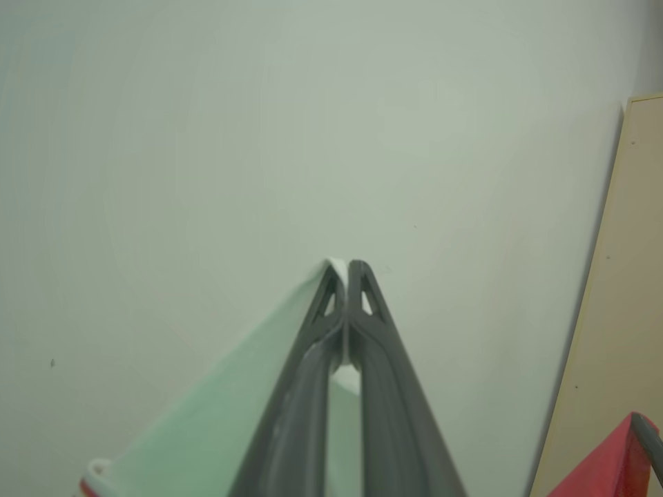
Point 89,314 is at a depth of 0.406 m.
The actual distance between point 26,313 and point 89,314 is close to 0.062 m.
By my estimate, point 8,339 is 0.364 m from the camera.
From point 8,339 to point 105,215 it is 0.177 m.
The Euclidean distance from point 29,415 to point 131,332 measures 0.142 m.
The distance between the camera and point 105,215 comes out to 0.398 m.
